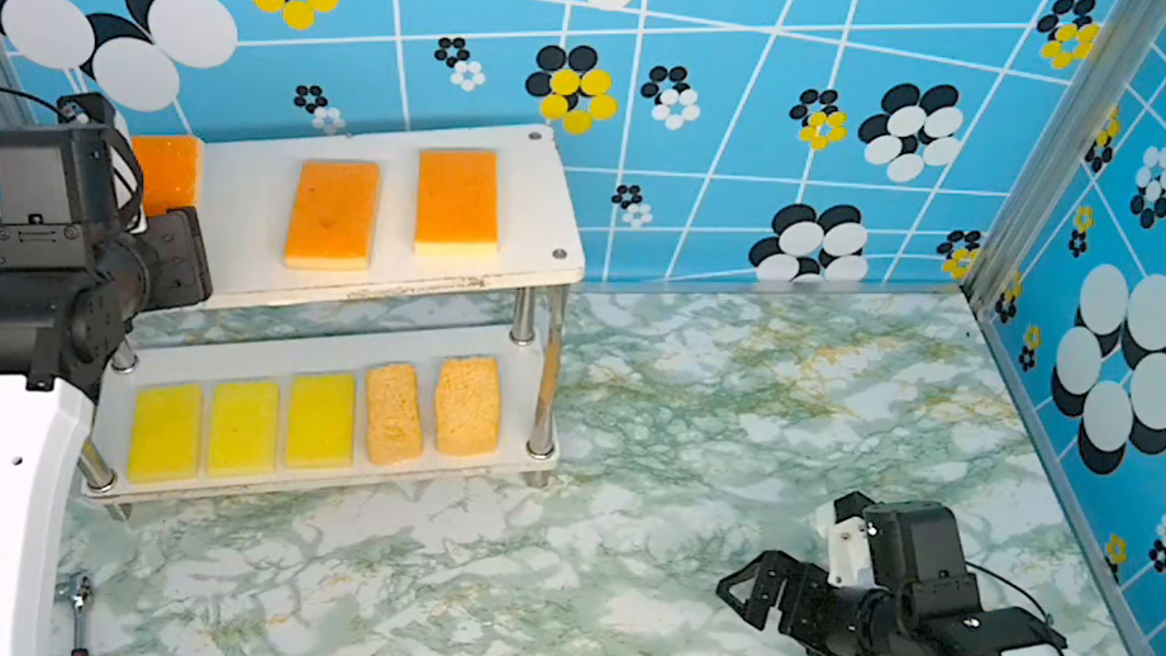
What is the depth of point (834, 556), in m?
0.80
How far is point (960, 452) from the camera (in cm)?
106.2
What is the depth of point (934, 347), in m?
1.16
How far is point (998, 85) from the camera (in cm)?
103.9
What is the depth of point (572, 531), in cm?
100.3
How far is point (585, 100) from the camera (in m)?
1.06
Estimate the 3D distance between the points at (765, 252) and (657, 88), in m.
0.30
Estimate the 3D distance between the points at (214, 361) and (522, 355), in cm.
35.2
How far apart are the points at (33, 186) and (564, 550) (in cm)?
65.8
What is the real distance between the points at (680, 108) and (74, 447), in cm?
81.4
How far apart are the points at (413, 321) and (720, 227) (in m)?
0.41
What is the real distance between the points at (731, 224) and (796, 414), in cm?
26.2
